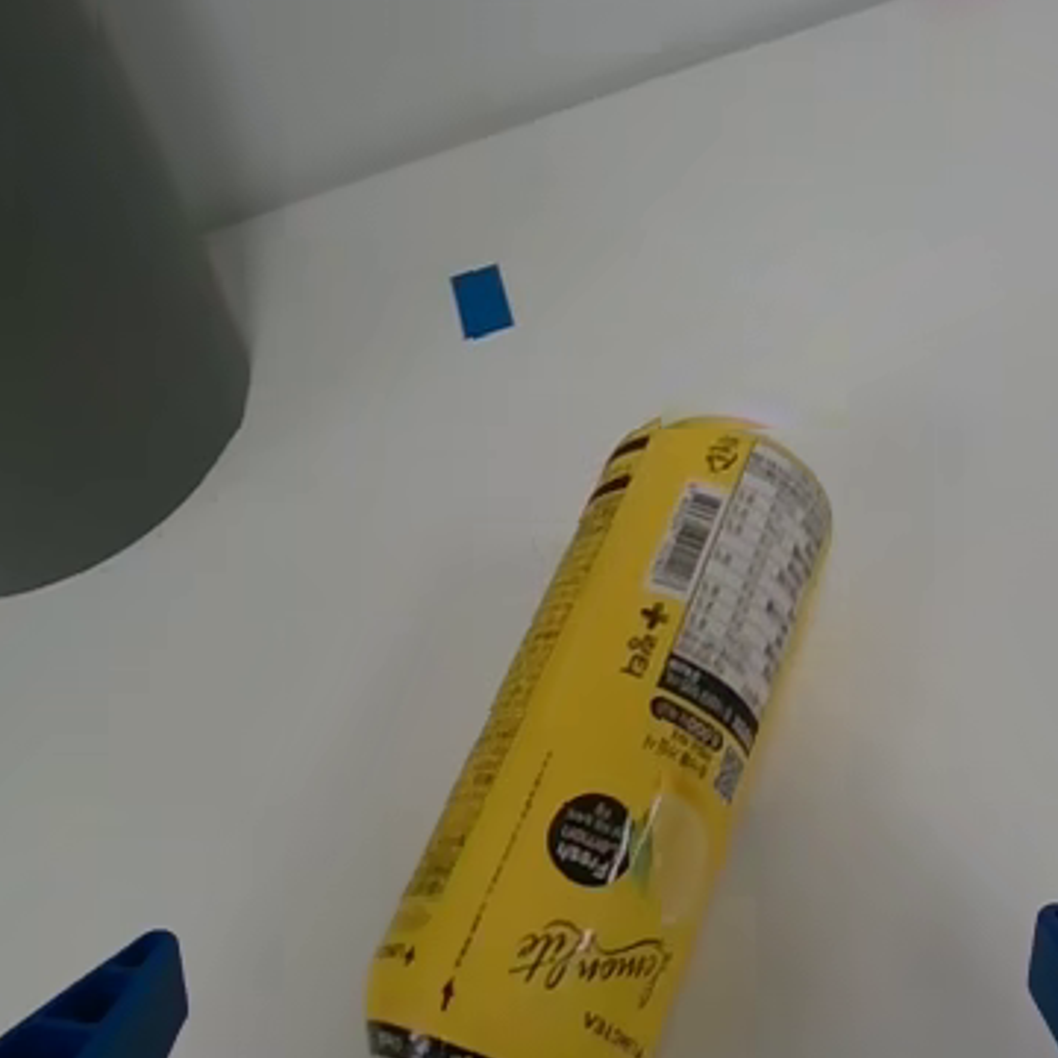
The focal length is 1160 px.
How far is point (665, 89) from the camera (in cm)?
48.1
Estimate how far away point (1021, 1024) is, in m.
0.26
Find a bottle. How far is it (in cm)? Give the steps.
Pixel: (589, 839)
Edges: (447, 805), (698, 921)
Apparent span = √((698 - 447)² + (921 - 805)²) = 277 px
True span ≈ 6.0 cm
Depth = focal length × true span / apparent span = 1160 × 6.0 / 277 = 25.1 cm
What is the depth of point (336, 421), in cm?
40.9
